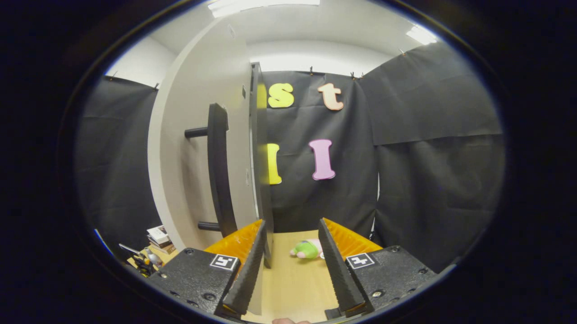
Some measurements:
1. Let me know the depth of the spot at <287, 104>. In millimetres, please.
951 mm.
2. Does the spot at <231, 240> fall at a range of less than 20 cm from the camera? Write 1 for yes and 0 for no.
1
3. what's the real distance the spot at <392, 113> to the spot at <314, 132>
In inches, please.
21.5 in.
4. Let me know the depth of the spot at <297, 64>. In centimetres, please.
95.8 cm.
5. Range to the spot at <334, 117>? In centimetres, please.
91.3 cm.
